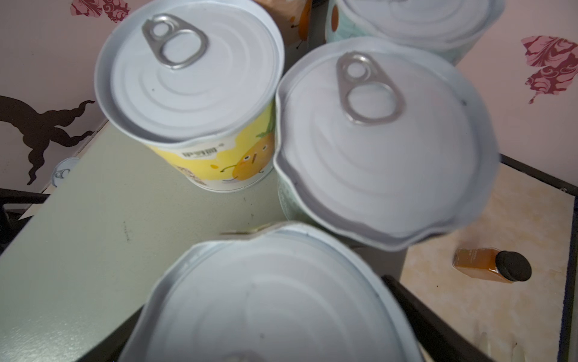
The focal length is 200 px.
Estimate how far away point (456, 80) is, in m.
0.074
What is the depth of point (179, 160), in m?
0.084
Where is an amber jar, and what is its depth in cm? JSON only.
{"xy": [490, 264], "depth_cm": 34.8}
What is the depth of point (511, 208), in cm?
45.7
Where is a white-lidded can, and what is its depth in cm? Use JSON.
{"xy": [386, 160], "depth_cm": 6.6}
